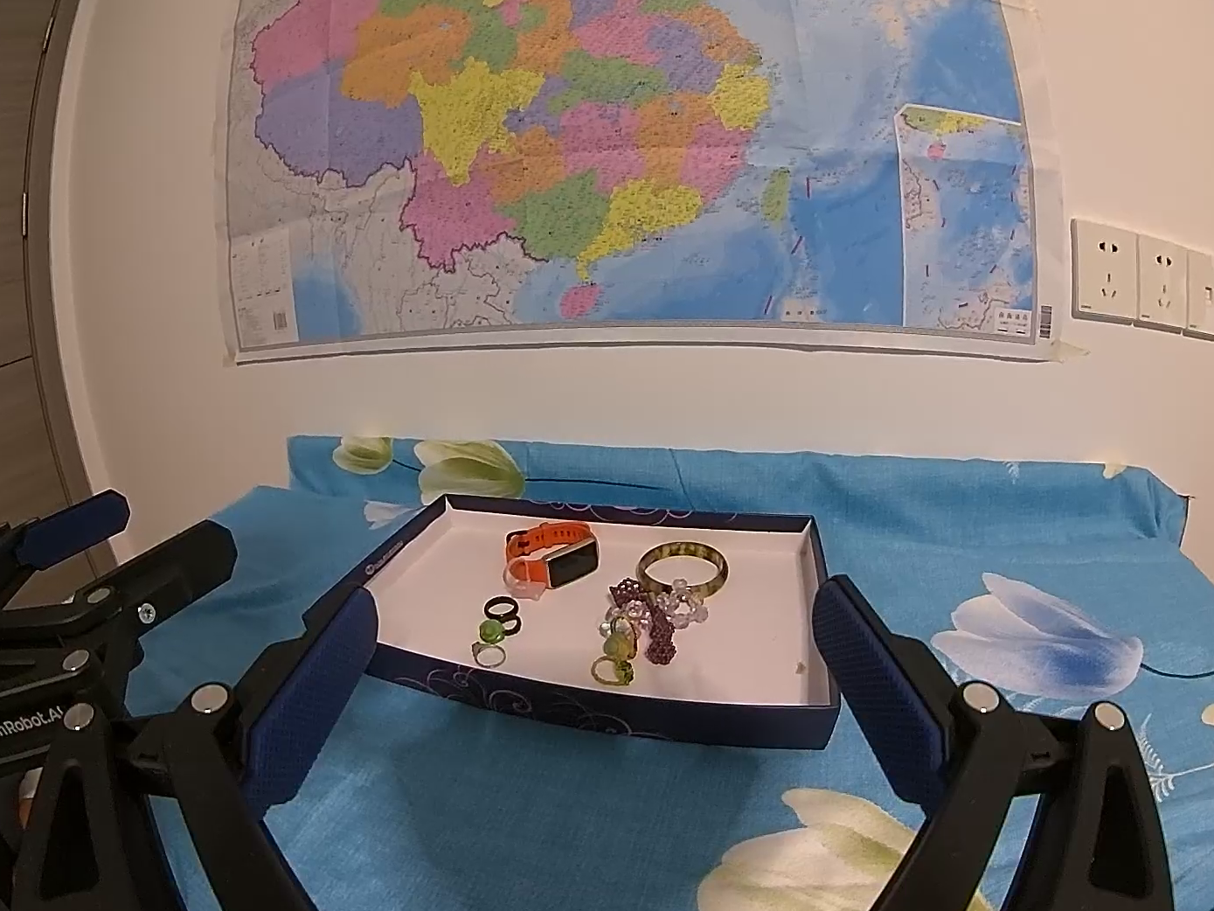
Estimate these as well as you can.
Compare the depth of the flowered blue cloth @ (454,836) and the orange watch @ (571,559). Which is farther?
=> The orange watch is further away.
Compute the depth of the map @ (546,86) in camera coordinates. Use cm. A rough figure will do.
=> Approximately 40 cm.
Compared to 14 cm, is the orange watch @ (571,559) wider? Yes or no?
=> no
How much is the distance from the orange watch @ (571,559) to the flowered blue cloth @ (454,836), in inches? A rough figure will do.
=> About 8 in.
